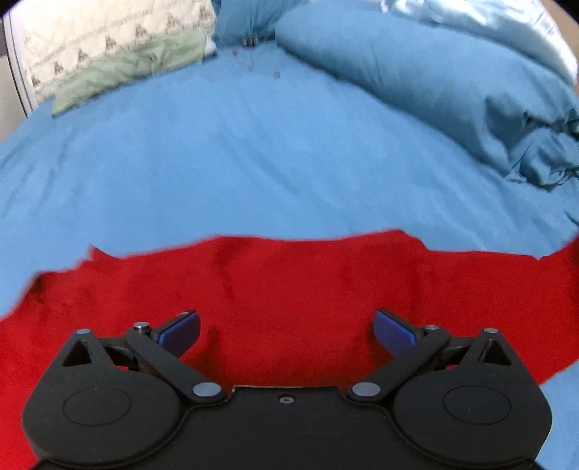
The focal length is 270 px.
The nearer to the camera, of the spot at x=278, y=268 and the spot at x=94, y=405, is the spot at x=94, y=405.
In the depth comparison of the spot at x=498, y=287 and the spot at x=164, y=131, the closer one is the spot at x=498, y=287.
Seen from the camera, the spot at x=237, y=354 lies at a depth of 142 millimetres.
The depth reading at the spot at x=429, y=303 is 160 millimetres.
